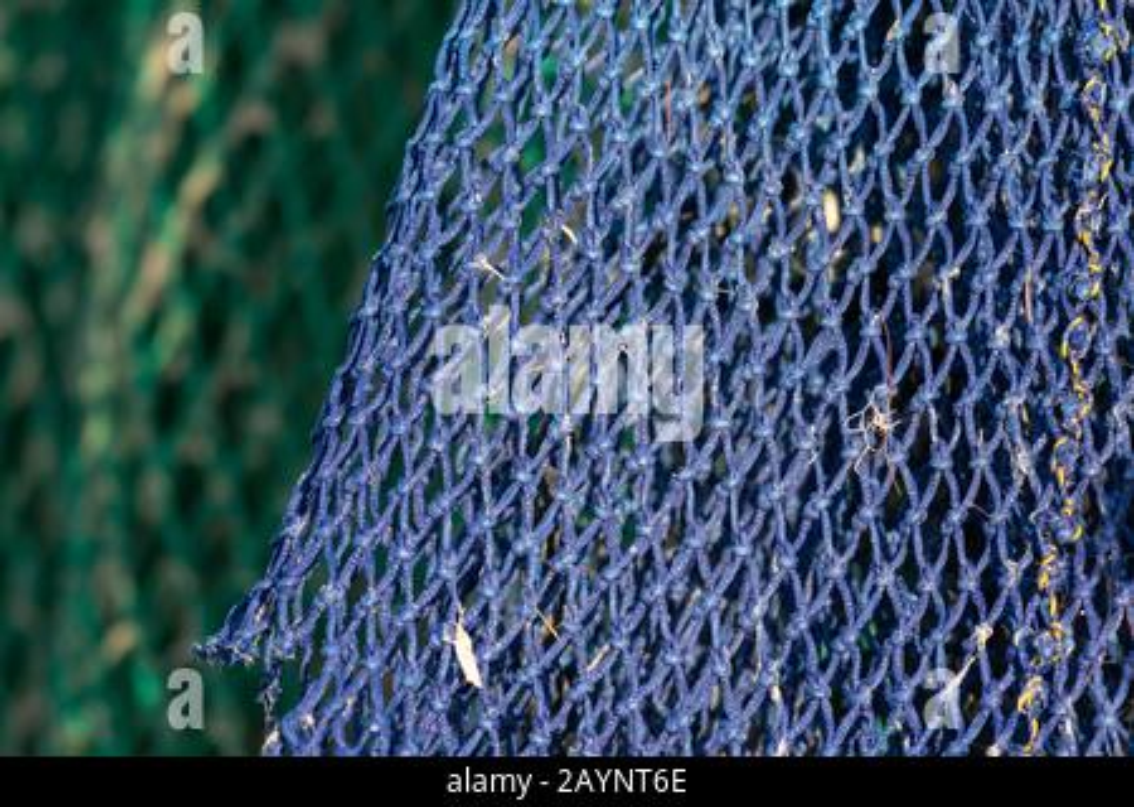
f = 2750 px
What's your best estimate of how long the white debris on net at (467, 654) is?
About 2.8 cm
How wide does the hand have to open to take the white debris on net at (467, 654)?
About 0.7 cm
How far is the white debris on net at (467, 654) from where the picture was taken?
About 104.8 cm
